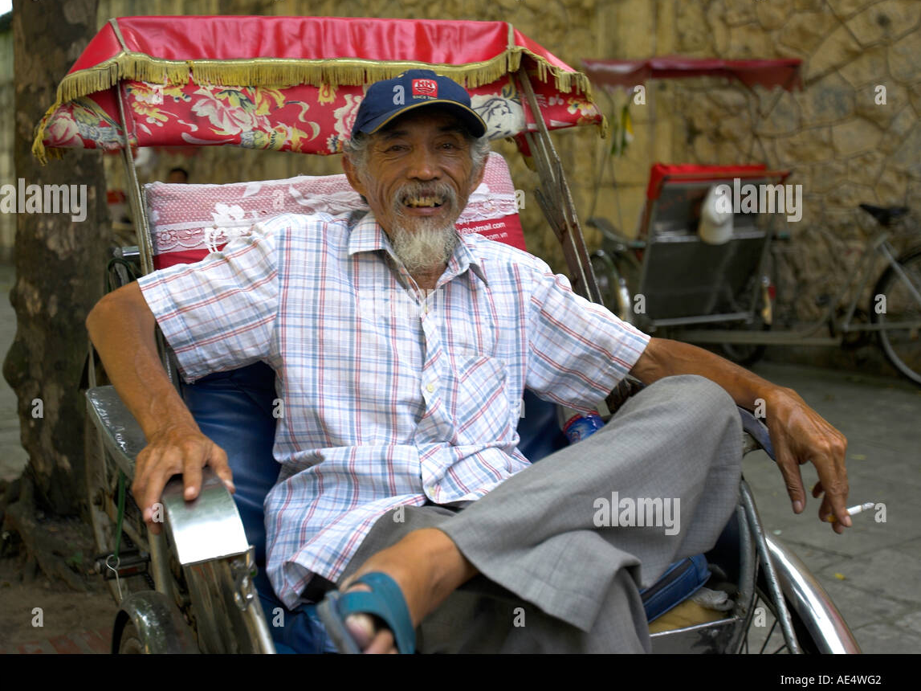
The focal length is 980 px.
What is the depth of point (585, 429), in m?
2.561
